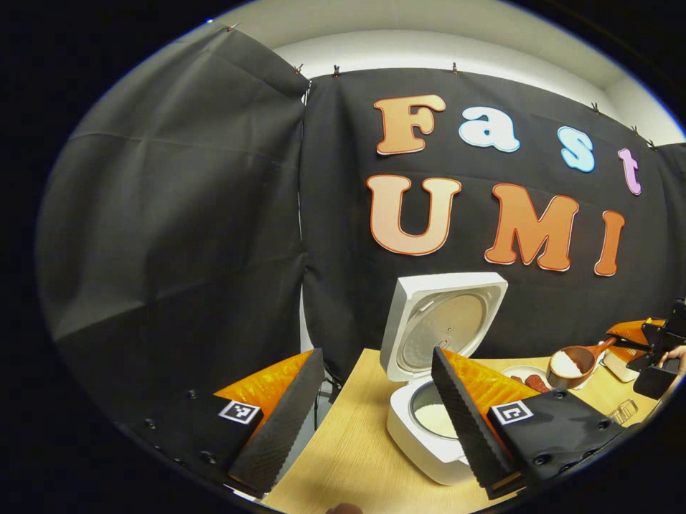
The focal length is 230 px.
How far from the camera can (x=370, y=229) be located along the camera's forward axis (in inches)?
33.54

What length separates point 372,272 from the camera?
0.871 m

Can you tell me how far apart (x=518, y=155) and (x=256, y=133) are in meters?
0.898

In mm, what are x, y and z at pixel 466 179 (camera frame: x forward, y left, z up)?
(653, -408, 302)

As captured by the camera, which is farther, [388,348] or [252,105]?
[252,105]

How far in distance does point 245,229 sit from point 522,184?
0.910 m

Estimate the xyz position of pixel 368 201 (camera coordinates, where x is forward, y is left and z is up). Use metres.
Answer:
(0.843, -0.093, 0.241)

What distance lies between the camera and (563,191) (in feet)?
1.588

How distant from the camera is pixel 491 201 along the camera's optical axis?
24.59 inches

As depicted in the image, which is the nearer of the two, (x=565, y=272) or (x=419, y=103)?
(x=565, y=272)

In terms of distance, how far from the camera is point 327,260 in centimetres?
93.0

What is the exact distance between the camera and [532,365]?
0.527m

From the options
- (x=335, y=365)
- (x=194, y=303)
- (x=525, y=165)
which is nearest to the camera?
(x=194, y=303)

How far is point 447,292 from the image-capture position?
1.054ft

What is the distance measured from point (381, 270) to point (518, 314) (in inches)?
21.83

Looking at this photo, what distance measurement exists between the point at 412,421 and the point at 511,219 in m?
0.717

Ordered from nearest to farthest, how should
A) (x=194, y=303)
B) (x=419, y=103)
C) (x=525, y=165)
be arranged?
(x=194, y=303), (x=525, y=165), (x=419, y=103)

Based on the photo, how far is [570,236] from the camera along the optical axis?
49.4 centimetres

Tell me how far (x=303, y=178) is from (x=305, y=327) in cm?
73.3

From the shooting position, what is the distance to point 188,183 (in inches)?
17.15

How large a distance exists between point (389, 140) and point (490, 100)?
466 millimetres

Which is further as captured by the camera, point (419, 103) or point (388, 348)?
point (419, 103)

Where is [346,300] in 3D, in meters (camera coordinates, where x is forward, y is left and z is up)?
(0.957, -0.014, -0.207)
